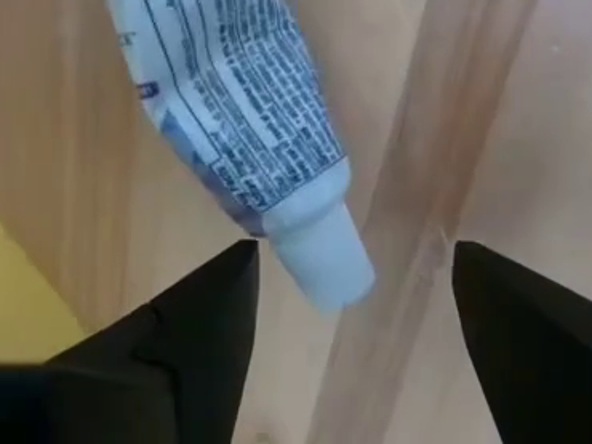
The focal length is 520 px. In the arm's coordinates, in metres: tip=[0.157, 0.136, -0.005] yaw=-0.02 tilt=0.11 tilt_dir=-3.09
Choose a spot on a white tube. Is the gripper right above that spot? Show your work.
White tube: at (223, 72)
Going straight down, the gripper lands at: (357, 260)
Offset right in the picture: about -0.024 m
Offset up in the picture: about 0.041 m
Picture right, in the arm's axes = (cos(yaw), sin(yaw)) = (cos(-0.02), sin(-0.02)) = (1.000, -0.020)
Picture up, in the arm's axes = (-sin(yaw), cos(yaw)) = (0.020, 1.000)
Move = offset right * picture right + offset up * picture up = -0.024 * (1.000, -0.020) + 0.041 * (0.020, 1.000) = (-0.023, 0.041) m
Goal = tip + move = (0.157, 0.136) + (-0.023, 0.041) = (0.134, 0.177) m
Length of the move = sqrt((-0.023)^2 + 0.041^2) = 0.047 m
Lined up (within 0.02 m)? 0.047 >= 0.02, so no
